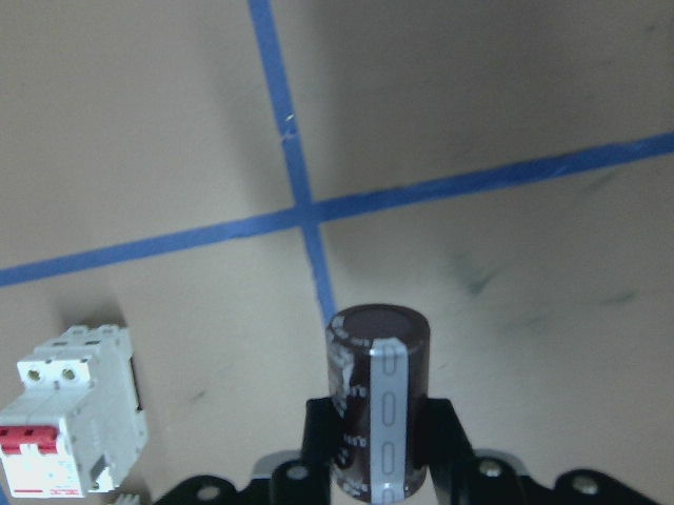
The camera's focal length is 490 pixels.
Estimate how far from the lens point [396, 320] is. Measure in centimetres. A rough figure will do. It's roughly 15cm from the lens.
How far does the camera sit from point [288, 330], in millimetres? 272mm.
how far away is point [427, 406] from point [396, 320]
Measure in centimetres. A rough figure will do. I get 3cm.
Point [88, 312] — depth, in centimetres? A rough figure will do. 28cm, roughly.
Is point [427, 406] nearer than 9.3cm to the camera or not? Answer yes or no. no
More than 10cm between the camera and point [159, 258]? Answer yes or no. yes
